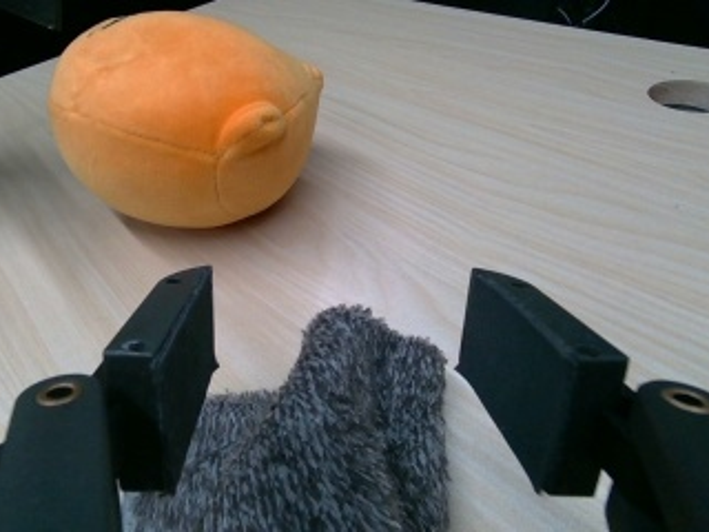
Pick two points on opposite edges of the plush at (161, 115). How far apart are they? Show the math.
Actual size: about 13.3 cm
Opposite edges: (49, 87), (309, 152)
Size in pixels = sqrt((309 - 49)^2 + (152 - 87)^2) = 268 px
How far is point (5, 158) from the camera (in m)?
0.39
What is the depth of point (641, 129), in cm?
30.1
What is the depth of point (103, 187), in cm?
24.7
